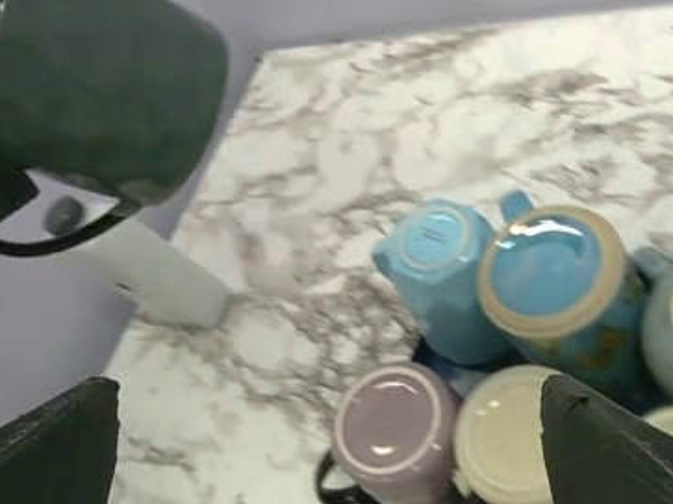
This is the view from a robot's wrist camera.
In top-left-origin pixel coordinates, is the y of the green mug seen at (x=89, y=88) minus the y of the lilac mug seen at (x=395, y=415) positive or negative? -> negative
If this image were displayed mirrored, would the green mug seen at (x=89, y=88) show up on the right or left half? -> right
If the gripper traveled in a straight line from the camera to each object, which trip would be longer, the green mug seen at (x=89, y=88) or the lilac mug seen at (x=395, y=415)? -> the lilac mug
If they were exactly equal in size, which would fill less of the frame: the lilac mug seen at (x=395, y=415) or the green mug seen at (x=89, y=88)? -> the lilac mug
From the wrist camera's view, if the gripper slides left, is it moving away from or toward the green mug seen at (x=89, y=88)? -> toward
